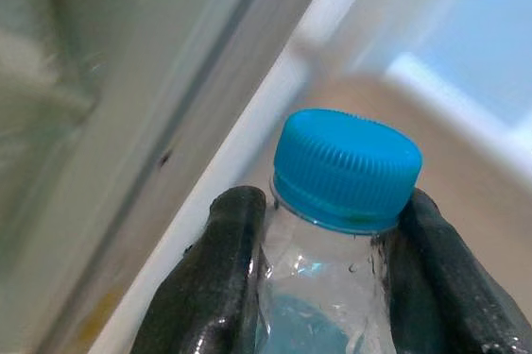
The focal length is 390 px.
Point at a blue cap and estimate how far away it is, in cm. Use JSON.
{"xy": [347, 169], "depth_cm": 7.1}
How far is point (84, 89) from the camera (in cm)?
28.4
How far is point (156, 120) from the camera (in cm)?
24.2
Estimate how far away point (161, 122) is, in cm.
23.8
